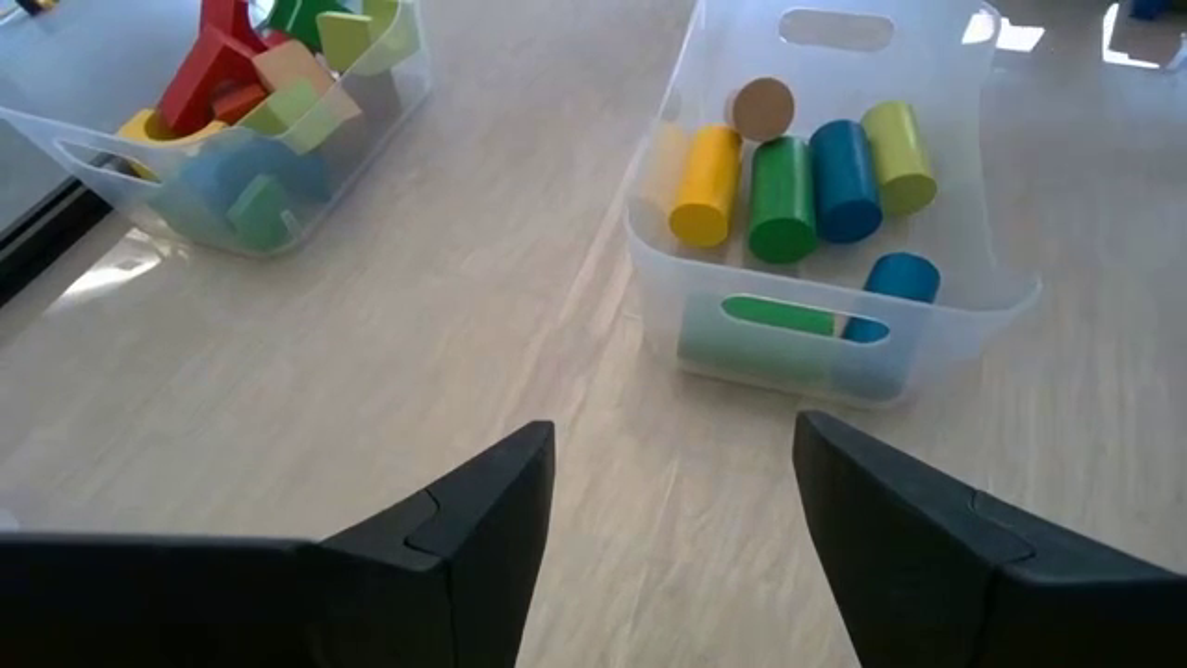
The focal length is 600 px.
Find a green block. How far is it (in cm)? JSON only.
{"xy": [262, 216], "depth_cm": 30.3}
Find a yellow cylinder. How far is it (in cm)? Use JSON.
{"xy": [698, 221], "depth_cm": 28.9}
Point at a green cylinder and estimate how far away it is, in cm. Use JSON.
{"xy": [781, 203], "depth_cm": 27.7}
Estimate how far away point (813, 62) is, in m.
0.307
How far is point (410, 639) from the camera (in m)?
0.049
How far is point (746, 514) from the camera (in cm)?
23.2
